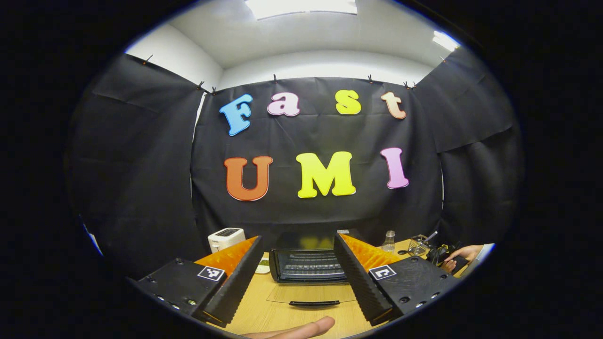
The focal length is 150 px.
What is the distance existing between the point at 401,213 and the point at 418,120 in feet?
2.387

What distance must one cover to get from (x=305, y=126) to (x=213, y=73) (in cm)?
143.7

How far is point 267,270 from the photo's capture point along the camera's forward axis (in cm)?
49.1

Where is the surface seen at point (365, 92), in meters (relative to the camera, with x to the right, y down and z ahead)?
(0.484, -0.657, 0.876)

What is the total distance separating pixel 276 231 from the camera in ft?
2.530

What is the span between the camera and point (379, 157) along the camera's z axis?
801 mm

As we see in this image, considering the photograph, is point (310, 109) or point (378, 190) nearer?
point (378, 190)

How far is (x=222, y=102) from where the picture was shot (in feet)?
3.025

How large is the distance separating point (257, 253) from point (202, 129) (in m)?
1.049

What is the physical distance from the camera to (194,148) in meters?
0.806

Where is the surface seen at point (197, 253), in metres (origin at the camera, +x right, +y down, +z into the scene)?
(-0.675, 0.611, 0.687)

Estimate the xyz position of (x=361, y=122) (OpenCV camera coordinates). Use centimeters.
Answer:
(39.6, -36.0, 85.3)

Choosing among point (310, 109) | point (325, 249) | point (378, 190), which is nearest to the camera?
point (325, 249)

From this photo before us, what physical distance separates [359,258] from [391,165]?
852mm

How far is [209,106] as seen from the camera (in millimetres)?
891

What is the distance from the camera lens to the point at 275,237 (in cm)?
76.6

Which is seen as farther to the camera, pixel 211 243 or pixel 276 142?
pixel 276 142

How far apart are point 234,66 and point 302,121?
1.491 metres

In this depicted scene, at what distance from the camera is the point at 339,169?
82.1cm

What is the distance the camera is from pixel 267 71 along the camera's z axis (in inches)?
48.09

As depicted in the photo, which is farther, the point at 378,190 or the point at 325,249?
the point at 378,190

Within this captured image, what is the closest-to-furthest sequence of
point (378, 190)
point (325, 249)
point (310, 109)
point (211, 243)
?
1. point (325, 249)
2. point (211, 243)
3. point (378, 190)
4. point (310, 109)

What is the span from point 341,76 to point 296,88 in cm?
44.1
